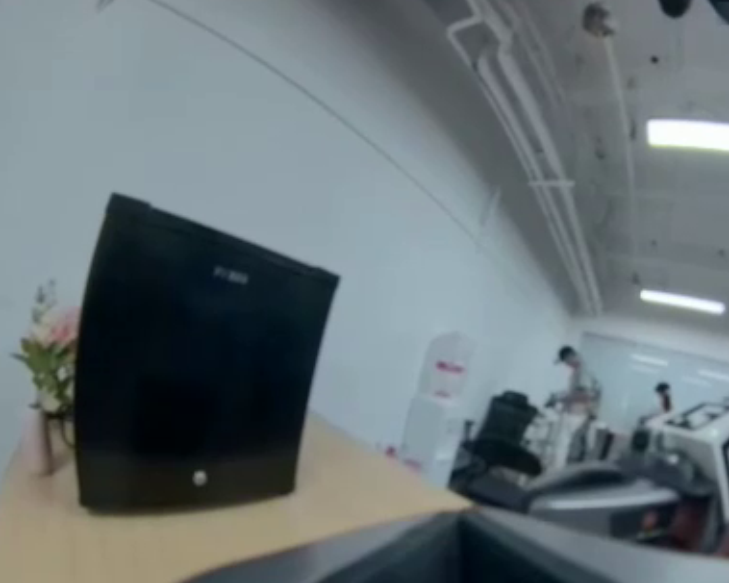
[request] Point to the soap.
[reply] I don't see any soap in this image.
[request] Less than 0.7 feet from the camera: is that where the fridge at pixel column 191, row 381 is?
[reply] no
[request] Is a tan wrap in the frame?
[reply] no
